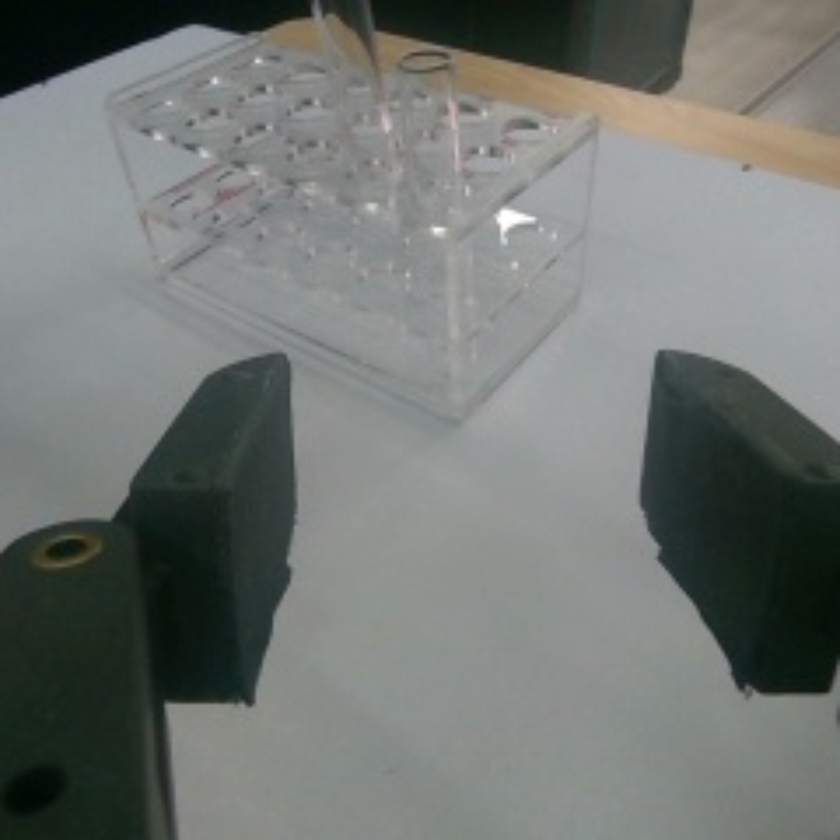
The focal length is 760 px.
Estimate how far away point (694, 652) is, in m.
0.189
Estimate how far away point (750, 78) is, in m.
2.095
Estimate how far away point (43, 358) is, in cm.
28.2
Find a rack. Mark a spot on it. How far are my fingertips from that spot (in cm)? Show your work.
Where the fingertips would meet: at (476, 464), depth ~ 11.2 cm
Rack: at (358, 225), depth ~ 22.4 cm
Forward = object depth - fingertip depth = 22.4 - 11.2 = 11.2 cm
Right of the fingertips ~ -2.6 cm
Down from the fingertips ~ -6.3 cm
Distance = sqrt(forward**2 + right**2 + down**2) = sqrt(11.2**2 + (-2.6)**2 + (-6.3)**2) = 13.1 cm
